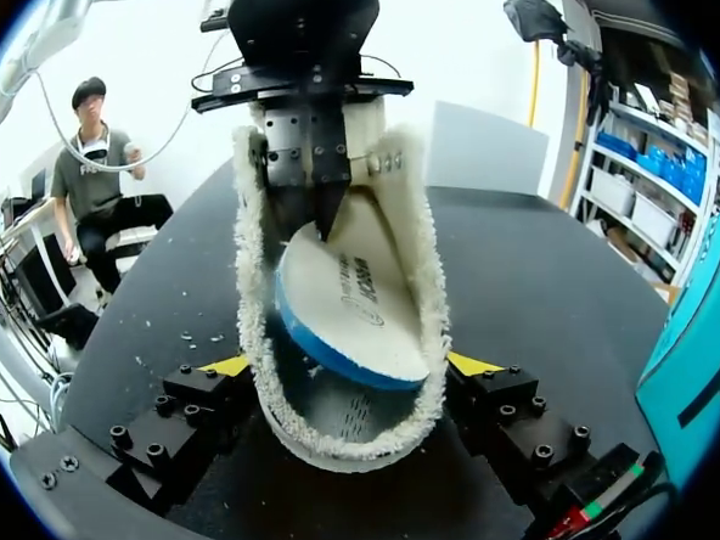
**What distance separates the surface at [328, 207] from the camera? Answer in a sentence.**
The surface at [328, 207] is at a depth of 141 millimeters.

**What's the depth of the surface at [455, 150] in this frame? Answer in a sentence.**
The surface at [455, 150] sits 361 millimeters from the camera.

**Is the surface at [208, 259] more remote from the camera than the surface at [276, 63]?**
yes

**So how far away from us is the surface at [494, 179] in this picture? Answer in a sentence.**
The camera depth at the surface at [494, 179] is 407 millimeters.

**So how far away from us is the surface at [491, 197] in this picture? Answer in a sentence.**
The surface at [491, 197] sits 379 millimeters from the camera.

**Taking 300 millimeters as the threshold, is the surface at [453, 303] beyond it from the camera?**
no

**The surface at [453, 303] from the surface at [455, 150], distance? Answer in a sentence.**
The surface at [453, 303] and the surface at [455, 150] are 302 millimeters apart.

